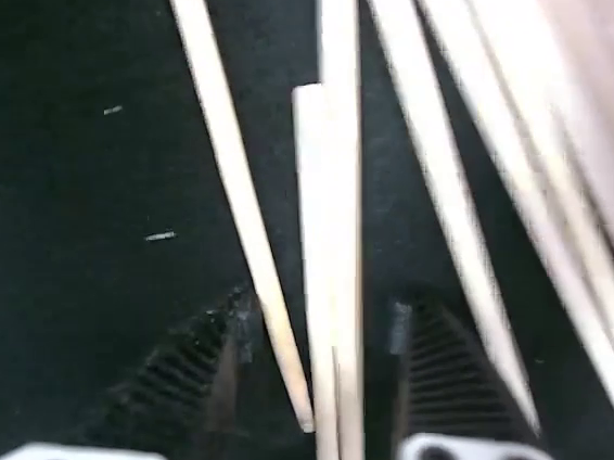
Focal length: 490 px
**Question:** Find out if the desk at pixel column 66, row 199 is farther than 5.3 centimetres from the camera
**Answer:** Yep

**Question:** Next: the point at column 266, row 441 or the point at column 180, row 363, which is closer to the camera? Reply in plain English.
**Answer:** It's the point at column 180, row 363.

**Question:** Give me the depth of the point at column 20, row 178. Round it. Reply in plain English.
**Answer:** The point at column 20, row 178 sits about 11 centimetres away.

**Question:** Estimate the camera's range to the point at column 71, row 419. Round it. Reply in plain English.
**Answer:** About 12 centimetres.

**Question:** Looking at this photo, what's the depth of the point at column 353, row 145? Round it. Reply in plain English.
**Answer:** Depth: 11 centimetres.

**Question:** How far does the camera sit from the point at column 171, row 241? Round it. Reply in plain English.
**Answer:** About 11 centimetres from the camera.

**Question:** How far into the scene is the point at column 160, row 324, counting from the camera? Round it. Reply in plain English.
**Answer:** Roughly 12 centimetres.

